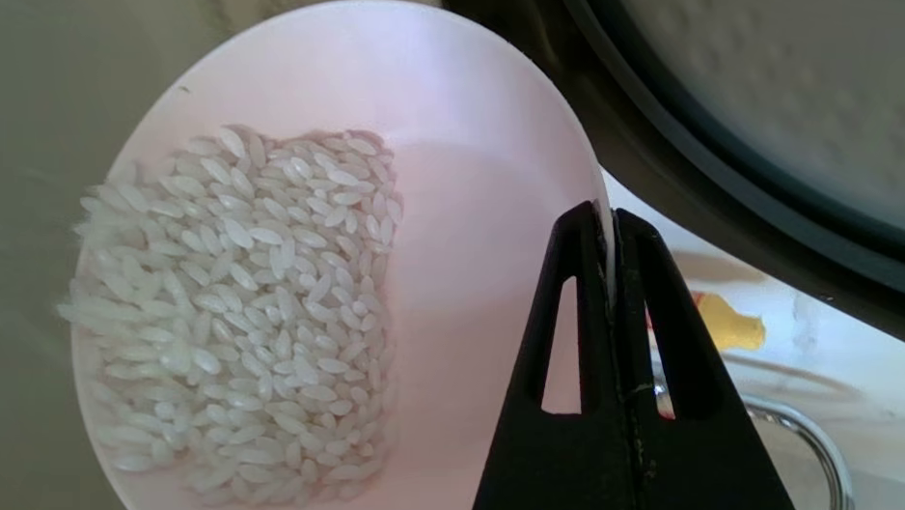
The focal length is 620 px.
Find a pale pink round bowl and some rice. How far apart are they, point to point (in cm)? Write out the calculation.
Pale pink round bowl: pixel (386, 67), depth ≈ 16.5 cm
Rice: pixel (223, 308), depth ≈ 16.7 cm
Gap in the image plane ≈ 7.8 cm
Depth gap = 16.7 - 16.5 = 0.2 cm
Straight-line distance = sqrt(gap in the image plane^2 + depth gap^2) = sqrt(7.8^2 + 0.2^2) = 7.8 cm
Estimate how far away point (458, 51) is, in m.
0.155
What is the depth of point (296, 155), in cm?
17.5
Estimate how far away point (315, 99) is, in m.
0.172
